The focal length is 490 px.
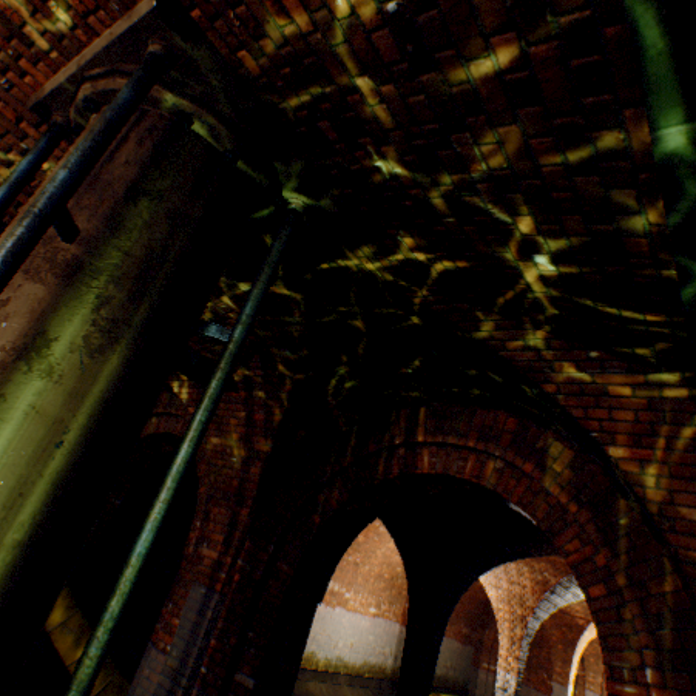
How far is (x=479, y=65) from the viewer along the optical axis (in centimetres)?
181

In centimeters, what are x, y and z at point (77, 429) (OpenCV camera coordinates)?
(-110, 32, 201)

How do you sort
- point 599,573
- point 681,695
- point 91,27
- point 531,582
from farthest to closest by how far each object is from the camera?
point 531,582
point 599,573
point 681,695
point 91,27

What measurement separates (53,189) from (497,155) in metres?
1.86

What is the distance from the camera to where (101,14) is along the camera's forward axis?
91.5 inches

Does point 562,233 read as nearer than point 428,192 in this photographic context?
Yes

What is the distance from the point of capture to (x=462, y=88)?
6.35 feet

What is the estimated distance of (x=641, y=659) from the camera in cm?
364

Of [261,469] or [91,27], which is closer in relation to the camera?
[91,27]

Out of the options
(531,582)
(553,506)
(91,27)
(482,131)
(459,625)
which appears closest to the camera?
(482,131)

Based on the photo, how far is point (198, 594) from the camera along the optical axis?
5828 millimetres

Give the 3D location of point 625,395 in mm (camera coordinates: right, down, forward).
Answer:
(1865, 308, 3378)

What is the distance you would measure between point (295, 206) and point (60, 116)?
4.99 ft

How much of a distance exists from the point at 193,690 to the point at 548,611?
11.2 meters

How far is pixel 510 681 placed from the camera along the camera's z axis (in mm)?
12703

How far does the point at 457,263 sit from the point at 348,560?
45.7ft

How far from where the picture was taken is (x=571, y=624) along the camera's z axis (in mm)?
16391

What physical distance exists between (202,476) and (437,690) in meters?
17.5

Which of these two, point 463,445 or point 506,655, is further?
point 506,655

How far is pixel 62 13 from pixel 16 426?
81.4 inches

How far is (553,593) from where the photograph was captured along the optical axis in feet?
42.1

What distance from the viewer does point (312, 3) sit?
1.89 m

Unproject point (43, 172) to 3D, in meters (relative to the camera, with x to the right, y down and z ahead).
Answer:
(-2.20, -1.28, 3.46)
